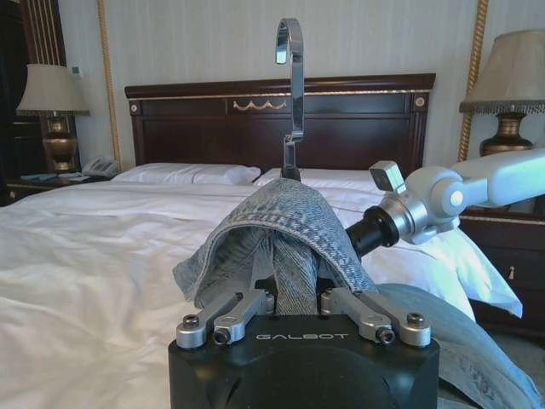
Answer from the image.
> I'm checking: the surface at (x=434, y=42) further than 3 feet from the camera?
yep
> Work out how far the surface at (x=172, y=176) is from the camera's viewpoint.
Somewhere near 6.3 feet.
> How far off is the surface at (x=192, y=123) from whoever took this picture?
I'd say 7.3 feet.
> depth from camera for the surface at (x=217, y=191)
Roughly 4.5 feet from the viewpoint.
> In the actual world, the surface at (x=434, y=42) is how far from the surface at (x=380, y=109)?
Best guess: 1.4 feet.
